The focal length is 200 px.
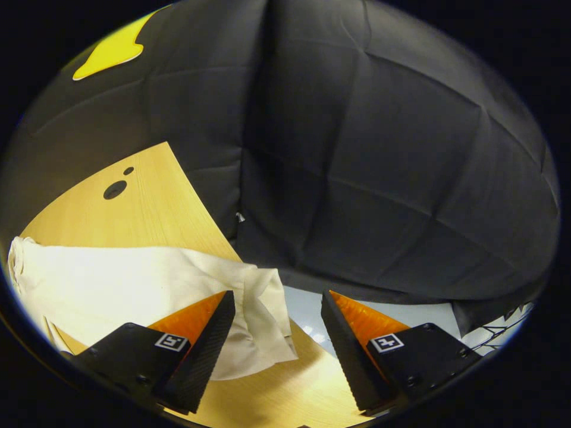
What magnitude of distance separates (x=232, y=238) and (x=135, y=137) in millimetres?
622

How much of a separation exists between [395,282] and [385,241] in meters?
0.232

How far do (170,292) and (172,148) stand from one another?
444 mm

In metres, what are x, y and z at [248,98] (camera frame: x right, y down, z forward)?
(-0.098, -0.372, 0.437)

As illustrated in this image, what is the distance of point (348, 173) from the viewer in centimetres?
41.4

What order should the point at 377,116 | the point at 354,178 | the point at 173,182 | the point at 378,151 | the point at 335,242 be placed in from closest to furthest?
the point at 173,182
the point at 377,116
the point at 378,151
the point at 354,178
the point at 335,242

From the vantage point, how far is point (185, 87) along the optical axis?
312 mm

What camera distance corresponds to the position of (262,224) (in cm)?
65.7

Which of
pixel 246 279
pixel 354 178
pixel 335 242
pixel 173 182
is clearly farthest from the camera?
pixel 335 242

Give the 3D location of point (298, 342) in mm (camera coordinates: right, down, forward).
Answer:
(13, 127, 130)

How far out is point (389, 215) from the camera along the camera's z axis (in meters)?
0.438

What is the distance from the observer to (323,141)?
0.394 m

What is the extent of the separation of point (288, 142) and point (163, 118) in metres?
0.328

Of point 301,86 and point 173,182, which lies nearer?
point 173,182

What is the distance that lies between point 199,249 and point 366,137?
387 millimetres

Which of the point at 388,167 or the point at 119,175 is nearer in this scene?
the point at 119,175

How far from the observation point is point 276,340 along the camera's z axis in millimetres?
123

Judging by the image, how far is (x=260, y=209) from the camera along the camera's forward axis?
62.8cm

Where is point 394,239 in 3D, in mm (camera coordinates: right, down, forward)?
(310, 81, 475)

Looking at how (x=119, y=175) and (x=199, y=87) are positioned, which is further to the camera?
(x=199, y=87)

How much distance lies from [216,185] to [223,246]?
457mm

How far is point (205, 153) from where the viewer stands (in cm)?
50.2

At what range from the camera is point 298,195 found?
51.8 cm
